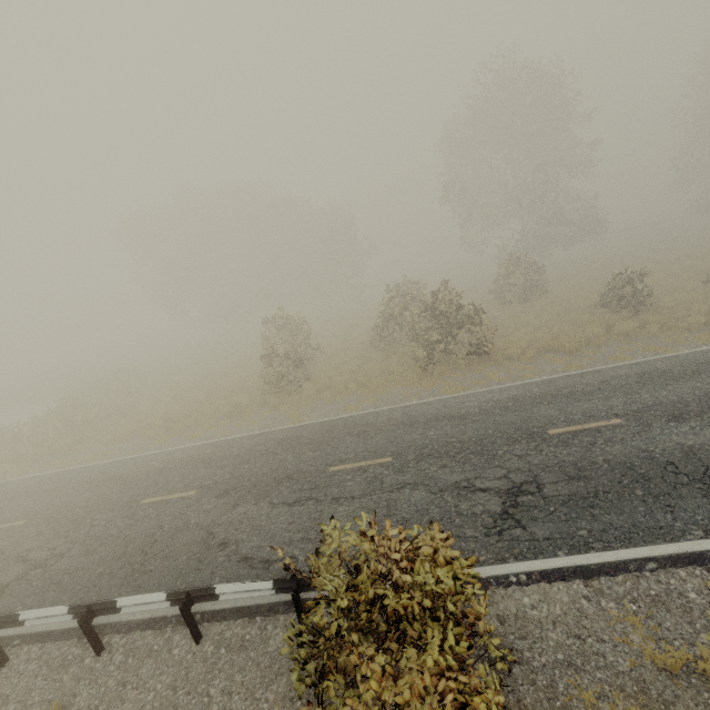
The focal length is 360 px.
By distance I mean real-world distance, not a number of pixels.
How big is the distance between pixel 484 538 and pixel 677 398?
271 inches

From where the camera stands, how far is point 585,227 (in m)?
31.5

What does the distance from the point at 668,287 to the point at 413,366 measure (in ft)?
47.8

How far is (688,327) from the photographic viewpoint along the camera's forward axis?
13969 mm

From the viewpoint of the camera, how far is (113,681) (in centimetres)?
589

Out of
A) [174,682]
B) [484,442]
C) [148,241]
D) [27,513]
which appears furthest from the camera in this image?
[148,241]

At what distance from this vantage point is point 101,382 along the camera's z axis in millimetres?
26984

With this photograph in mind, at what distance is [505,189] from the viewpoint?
3203 centimetres

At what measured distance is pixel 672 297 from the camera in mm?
16656

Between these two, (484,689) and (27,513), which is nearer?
(484,689)

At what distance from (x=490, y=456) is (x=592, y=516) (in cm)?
251

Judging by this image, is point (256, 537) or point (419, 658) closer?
point (419, 658)

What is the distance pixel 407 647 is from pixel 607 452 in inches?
268

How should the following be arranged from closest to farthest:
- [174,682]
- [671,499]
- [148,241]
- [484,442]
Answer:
[174,682] → [671,499] → [484,442] → [148,241]

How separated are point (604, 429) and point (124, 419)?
21923 millimetres

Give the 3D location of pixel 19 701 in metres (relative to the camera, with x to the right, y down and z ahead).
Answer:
(-5.62, 5.80, 5.94)

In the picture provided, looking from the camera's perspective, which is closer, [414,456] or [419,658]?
[419,658]

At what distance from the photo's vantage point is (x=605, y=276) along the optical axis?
24891mm

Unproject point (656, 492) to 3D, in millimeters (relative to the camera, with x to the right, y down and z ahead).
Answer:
(5657, 2573, 6668)

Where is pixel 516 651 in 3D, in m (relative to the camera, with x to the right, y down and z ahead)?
(2.25, 4.13, 4.95)

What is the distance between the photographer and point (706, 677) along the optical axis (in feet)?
13.9
